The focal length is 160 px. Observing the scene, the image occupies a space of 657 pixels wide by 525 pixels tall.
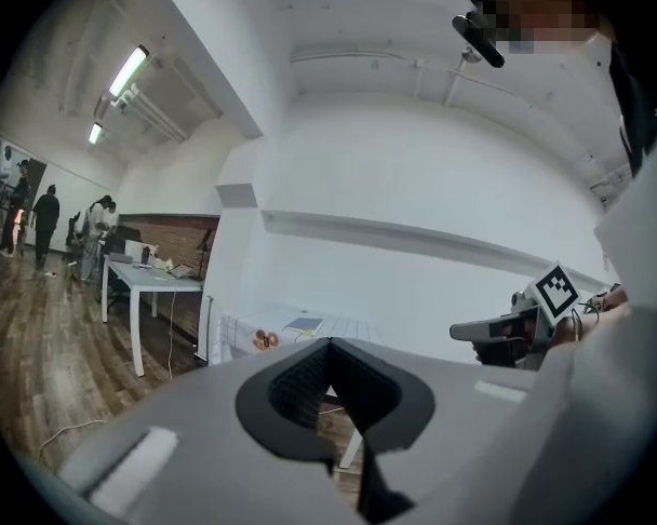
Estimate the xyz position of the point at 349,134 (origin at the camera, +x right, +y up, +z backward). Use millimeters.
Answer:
(184, 1158, -1240)

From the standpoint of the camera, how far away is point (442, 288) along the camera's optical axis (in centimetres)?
110.9

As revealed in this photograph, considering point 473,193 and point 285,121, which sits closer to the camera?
point 473,193

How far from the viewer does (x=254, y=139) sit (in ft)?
3.897

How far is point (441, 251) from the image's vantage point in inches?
45.18

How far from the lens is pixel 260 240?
1343 millimetres

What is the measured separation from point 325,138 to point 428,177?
0.953m

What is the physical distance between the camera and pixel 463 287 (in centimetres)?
107.9

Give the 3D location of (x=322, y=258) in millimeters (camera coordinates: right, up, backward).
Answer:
(-48, 30, -1294)

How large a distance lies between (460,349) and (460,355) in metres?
0.059

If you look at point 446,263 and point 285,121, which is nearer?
point 446,263

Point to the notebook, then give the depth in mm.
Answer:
(303, 325), 813 mm

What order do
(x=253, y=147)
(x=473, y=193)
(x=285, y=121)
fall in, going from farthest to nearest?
(x=285, y=121) > (x=253, y=147) > (x=473, y=193)

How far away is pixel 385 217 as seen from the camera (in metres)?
1.093

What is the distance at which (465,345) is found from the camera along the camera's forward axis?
101.0cm

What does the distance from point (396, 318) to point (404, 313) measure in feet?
0.243

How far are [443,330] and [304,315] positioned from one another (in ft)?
3.531

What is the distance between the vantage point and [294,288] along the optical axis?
1298 millimetres
